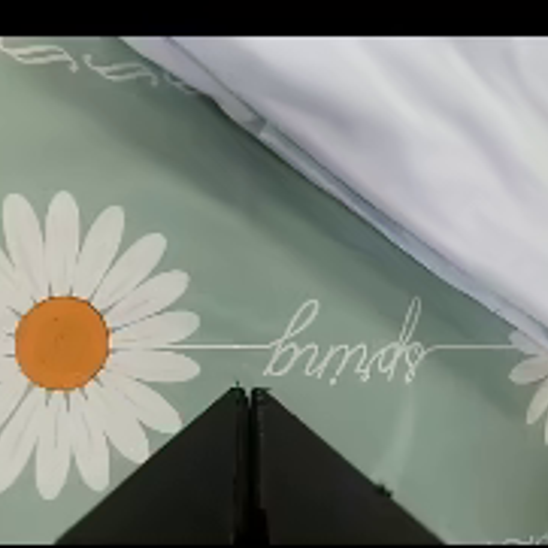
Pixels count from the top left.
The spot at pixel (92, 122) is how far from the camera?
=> 29.7 cm
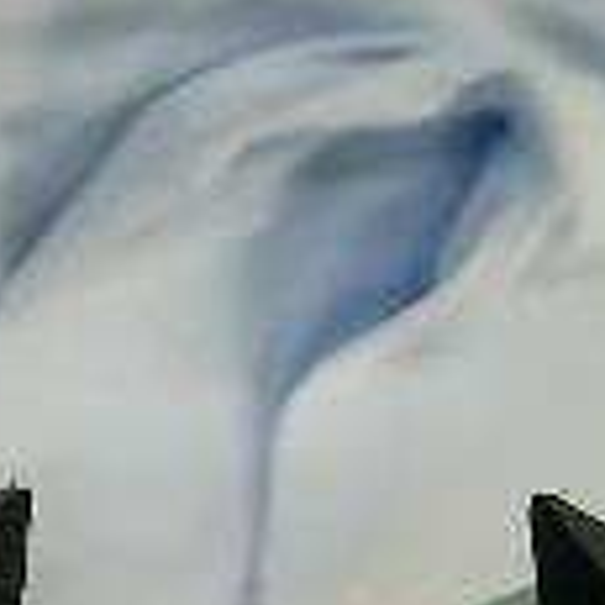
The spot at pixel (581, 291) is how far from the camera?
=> 30.1 cm
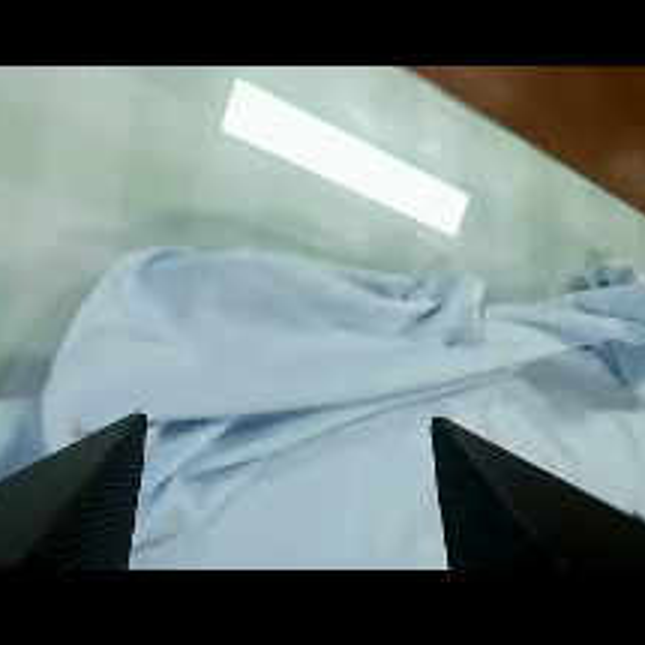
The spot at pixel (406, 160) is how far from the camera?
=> 45.7 cm
